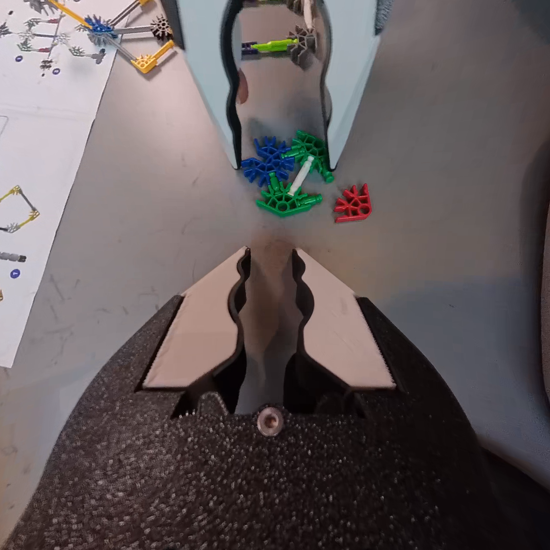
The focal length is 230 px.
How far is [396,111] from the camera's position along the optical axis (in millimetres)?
173

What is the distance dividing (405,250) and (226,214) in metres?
0.125

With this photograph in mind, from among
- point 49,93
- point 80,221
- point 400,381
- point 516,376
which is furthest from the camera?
point 49,93

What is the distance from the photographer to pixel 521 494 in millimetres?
113

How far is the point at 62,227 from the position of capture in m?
0.167

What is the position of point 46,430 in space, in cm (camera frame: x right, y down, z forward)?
(-14.2, 9.7, 14.3)

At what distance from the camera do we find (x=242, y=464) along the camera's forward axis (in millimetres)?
45

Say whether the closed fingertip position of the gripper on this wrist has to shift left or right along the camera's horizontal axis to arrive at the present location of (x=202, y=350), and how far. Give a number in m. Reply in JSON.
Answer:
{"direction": "left", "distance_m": 0.023}

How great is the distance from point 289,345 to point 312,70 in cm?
21.0

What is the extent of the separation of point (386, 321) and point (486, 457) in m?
0.114

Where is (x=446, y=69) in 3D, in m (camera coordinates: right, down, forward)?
(0.132, -0.158, 0.177)

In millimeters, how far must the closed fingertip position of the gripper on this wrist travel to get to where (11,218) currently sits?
196

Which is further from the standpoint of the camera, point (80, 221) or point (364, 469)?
point (80, 221)

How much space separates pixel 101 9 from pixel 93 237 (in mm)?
210

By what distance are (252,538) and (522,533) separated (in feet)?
0.526

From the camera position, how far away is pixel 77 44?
196 mm

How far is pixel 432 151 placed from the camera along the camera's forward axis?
0.544 feet

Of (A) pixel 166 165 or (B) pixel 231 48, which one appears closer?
(B) pixel 231 48

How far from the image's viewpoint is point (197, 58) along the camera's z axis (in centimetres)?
11.6

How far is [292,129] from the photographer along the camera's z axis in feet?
0.572

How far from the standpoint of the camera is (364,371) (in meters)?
0.067

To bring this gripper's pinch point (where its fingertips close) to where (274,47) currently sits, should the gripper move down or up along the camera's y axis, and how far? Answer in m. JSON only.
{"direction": "up", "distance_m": 0.165}

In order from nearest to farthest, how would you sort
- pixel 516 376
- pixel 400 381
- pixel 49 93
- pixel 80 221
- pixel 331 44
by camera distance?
pixel 400 381 < pixel 331 44 < pixel 516 376 < pixel 80 221 < pixel 49 93

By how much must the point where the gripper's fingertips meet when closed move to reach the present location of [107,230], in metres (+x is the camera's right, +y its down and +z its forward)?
(-0.120, -0.017, 0.013)

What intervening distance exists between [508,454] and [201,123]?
0.961ft

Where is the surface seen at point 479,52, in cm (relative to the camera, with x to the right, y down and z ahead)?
(15.8, -17.2, 17.8)
